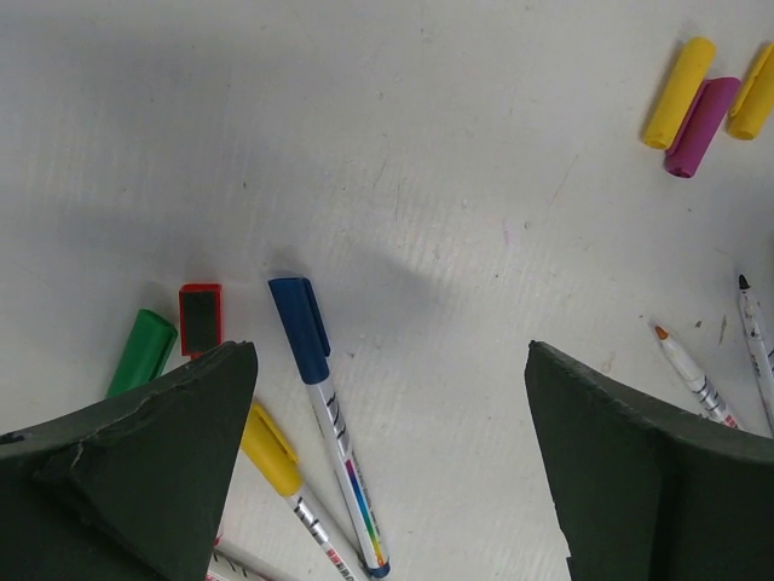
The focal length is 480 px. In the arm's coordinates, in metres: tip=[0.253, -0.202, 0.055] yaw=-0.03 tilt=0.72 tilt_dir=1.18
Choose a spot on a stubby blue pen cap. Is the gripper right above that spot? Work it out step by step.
Stubby blue pen cap: pixel (294, 299)
Where the gripper would land: (359, 321)
Gap right in the image ≈ -0.025 m
Gap up in the image ≈ 0.012 m
Image right, in the arm's axes = (cos(yaw), sin(yaw)) = (cos(-0.03), sin(-0.03)) = (1.000, -0.030)
Image up, in the arm's axes = (-sin(yaw), cos(yaw)) = (0.030, 1.000)
Move = gap right · image right + gap up · image up = -0.025 · (1.000, -0.030) + 0.012 · (0.030, 1.000) = (-0.025, 0.013) m
New position = tip + move = (0.253, -0.202) + (-0.025, 0.013) = (0.228, -0.189) m
Distance to move = √((-0.025)² + 0.013²) = 0.028 m
Lined up (within 0.02 m)? 0.028 ≥ 0.02, so no
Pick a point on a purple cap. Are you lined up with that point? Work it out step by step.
Purple cap: pixel (714, 99)
Where the gripper would land: (359, 321)
Gap right in the image ≈ 0.145 m
Gap up in the image ≈ 0.087 m
Image right, in the arm's axes = (cos(yaw), sin(yaw)) = (cos(-0.03), sin(-0.03)) = (1.000, -0.030)
Image up, in the arm's axes = (-sin(yaw), cos(yaw)) = (0.030, 1.000)
Move = gap right · image right + gap up · image up = 0.145 · (1.000, -0.030) + 0.087 · (0.030, 1.000) = (0.148, 0.083) m
New position = tip + move = (0.253, -0.202) + (0.148, 0.083) = (0.401, -0.119) m
Distance to move = √(0.148² + 0.083²) = 0.170 m
Lined up (within 0.02 m)? 0.170 ≥ 0.02, so no
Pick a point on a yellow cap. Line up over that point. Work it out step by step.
Yellow cap: pixel (264, 444)
Where the gripper would land: (359, 321)
Gap right in the image ≈ -0.039 m
Gap up in the image ≈ -0.044 m
Image right, in the arm's axes = (cos(yaw), sin(yaw)) = (cos(-0.03), sin(-0.03)) = (1.000, -0.030)
Image up, in the arm's axes = (-sin(yaw), cos(yaw)) = (0.030, 1.000)
Move = gap right · image right + gap up · image up = -0.039 · (1.000, -0.030) + (-0.044) · (0.030, 1.000) = (-0.040, -0.043) m
New position = tip + move = (0.253, -0.202) + (-0.040, -0.043) = (0.213, -0.245) m
Distance to move = √((-0.040)² + (-0.043)²) = 0.059 m
Already lined up (within 0.02 m)? 0.059 ≥ 0.02, so no
